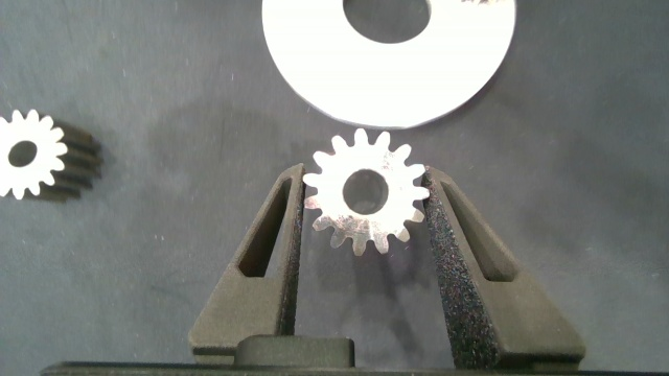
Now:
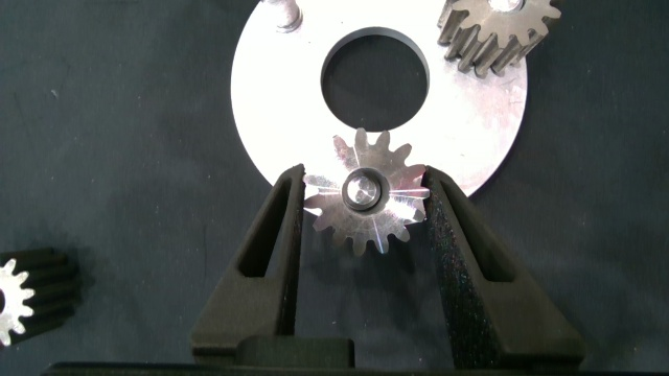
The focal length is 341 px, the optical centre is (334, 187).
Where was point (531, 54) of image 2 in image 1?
out of view
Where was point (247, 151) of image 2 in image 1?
[272, 59]
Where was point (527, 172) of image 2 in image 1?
[508, 96]
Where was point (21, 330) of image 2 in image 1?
[50, 180]
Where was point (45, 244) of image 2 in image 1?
[72, 124]
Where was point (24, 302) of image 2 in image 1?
[56, 156]
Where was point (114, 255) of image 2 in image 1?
[136, 138]
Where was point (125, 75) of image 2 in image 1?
out of view
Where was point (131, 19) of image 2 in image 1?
out of view
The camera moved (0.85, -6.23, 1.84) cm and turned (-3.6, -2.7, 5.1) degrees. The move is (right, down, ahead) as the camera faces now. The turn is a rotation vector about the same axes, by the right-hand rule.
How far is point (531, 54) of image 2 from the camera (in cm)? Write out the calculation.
In image 1: out of view, so can't triangulate
Estimated depth ≈ 15.9 cm
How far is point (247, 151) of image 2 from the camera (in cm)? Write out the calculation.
In image 1: (272, 59)
Lens distortion: small
With the camera's turn undone = (272, 59) rotated by (3.6, 2.7, -5.1) degrees = (275, 41)
Shift in y = 41 - 151 = -110 px
Pixels from centre = 41 - 187 = -146 px
Depth = (focal length * move down - pixels from centre * move ahead) / shift = (341 * (-6.23) - (-146) * 1.84) / (-110) = (-2124.43 - (-268.64)) / (-110) = -1855.79 / (-110) = 16.9 cm
